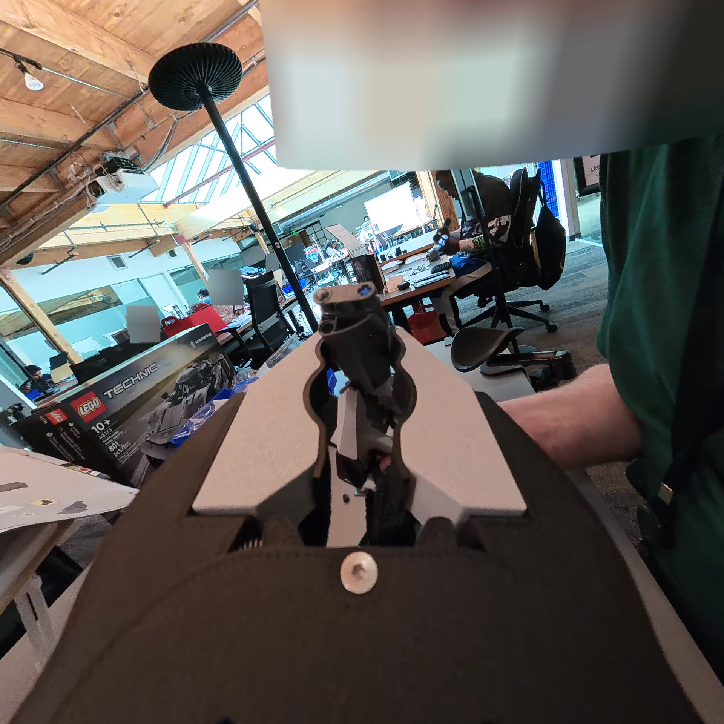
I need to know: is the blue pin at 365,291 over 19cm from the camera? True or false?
false
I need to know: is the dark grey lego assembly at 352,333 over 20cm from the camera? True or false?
false
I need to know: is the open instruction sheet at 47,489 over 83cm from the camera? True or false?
false
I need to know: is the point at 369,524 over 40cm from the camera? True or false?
false
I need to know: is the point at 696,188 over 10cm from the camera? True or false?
true
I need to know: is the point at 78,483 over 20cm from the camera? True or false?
true
